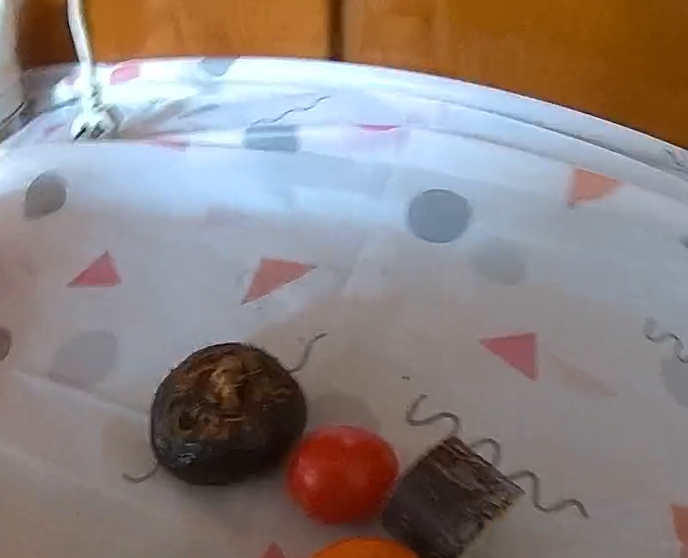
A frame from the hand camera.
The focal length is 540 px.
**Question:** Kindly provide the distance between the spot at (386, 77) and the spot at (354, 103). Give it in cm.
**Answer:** I'd say 3.8 cm.

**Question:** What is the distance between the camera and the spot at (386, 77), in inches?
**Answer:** It's roughly 14.3 in from the lens.

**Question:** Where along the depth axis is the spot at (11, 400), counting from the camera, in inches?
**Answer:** Its depth is about 6.9 in.

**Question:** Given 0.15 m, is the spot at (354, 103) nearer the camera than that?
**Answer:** no

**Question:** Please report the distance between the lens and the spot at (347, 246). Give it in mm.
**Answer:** About 246 mm.

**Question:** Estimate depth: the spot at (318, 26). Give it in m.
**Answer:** Looks like 0.377 m.

